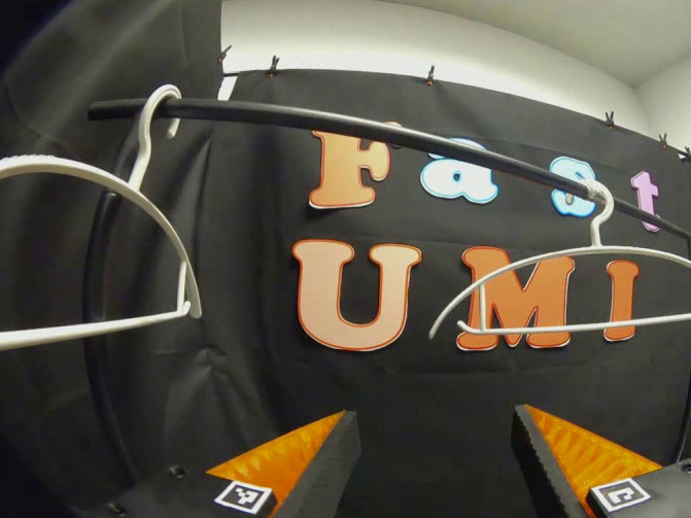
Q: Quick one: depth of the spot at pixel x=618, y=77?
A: 1579 mm
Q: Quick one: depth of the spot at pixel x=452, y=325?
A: 784 mm
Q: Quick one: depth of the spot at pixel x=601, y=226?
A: 753 mm
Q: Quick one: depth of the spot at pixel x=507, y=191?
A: 830 mm
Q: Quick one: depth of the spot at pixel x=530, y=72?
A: 1439 mm
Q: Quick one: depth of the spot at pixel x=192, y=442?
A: 647 mm
